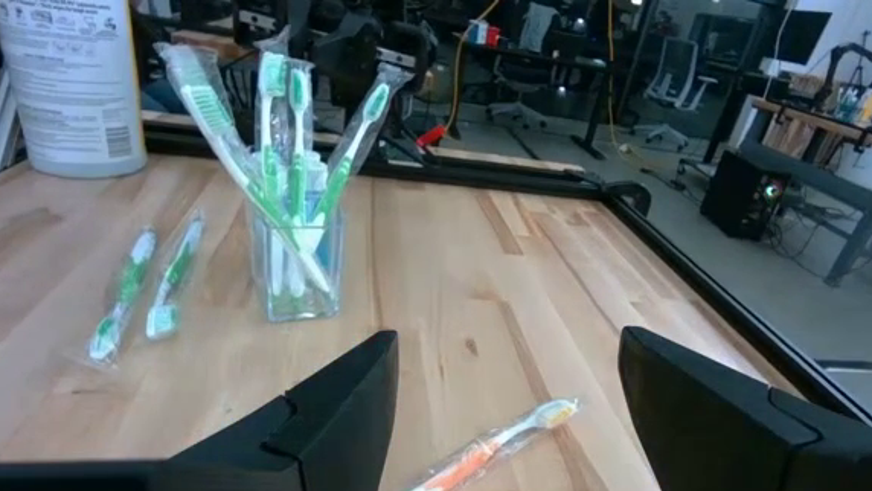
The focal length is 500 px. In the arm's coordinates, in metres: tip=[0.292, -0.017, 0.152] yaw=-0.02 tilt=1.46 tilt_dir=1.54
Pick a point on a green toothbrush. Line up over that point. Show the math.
Green toothbrush: pixel (105, 340)
Spot straight below the gripper: below the picture
Gap right in the picture ≈ -0.223 m
Gap up in the picture ≈ 0.167 m
Picture right, in the arm's axes = (cos(yaw), sin(yaw)) = (cos(-0.02), sin(-0.02)) = (1.000, -0.020)
Picture up, in the arm's axes = (-sin(yaw), cos(yaw)) = (0.020, 1.000)
Move = gap right * picture right + gap up * picture up = -0.223 * (1.000, -0.020) + 0.167 * (0.020, 1.000) = (-0.220, 0.171) m
New position = tip + move = (0.292, -0.017) + (-0.220, 0.171) = (0.072, 0.154) m
Length of the move = sqrt((-0.220)^2 + 0.171^2) = 0.279 m
Lined up before moving (within 0.02 m)? 0.279 >= 0.02, so no
